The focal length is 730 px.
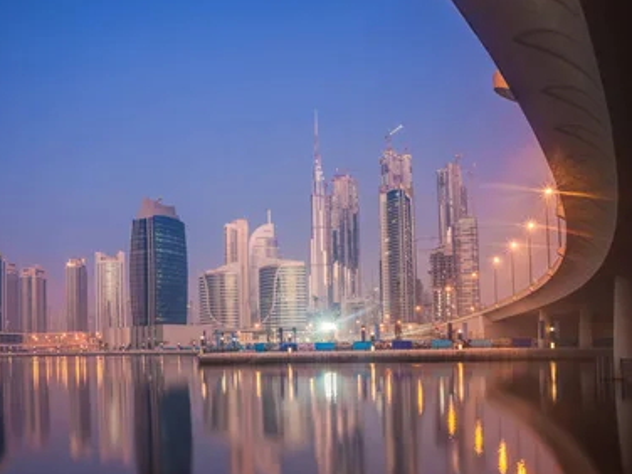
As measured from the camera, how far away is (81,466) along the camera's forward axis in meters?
21.3

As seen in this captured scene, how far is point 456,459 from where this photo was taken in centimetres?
2020

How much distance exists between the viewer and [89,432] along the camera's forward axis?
95.8 ft

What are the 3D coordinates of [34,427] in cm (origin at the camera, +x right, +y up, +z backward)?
(-1254, -849, -3158)

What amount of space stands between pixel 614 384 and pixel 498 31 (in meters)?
38.4

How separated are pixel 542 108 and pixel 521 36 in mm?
4396

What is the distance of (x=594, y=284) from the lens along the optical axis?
5625cm

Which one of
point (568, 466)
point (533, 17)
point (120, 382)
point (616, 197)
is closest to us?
point (533, 17)

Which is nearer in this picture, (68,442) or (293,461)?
(293,461)

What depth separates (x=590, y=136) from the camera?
740 inches

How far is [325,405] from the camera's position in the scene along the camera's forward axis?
37125mm

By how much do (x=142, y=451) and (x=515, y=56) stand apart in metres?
17.4

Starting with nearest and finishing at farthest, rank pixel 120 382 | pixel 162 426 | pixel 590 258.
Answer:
pixel 162 426 < pixel 590 258 < pixel 120 382

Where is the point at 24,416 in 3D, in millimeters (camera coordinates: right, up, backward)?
(-15319, -9399, -37254)

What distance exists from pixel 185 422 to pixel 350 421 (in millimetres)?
7674

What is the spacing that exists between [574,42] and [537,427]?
17.1 m

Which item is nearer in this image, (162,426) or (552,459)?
(552,459)

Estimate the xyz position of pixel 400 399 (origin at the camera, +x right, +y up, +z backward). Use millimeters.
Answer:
(4674, -8976, -39952)

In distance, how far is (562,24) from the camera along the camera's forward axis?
1241cm

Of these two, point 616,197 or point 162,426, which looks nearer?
point 616,197

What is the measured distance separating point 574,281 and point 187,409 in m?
32.8

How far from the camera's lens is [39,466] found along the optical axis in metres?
21.5

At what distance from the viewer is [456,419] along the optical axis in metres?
29.7
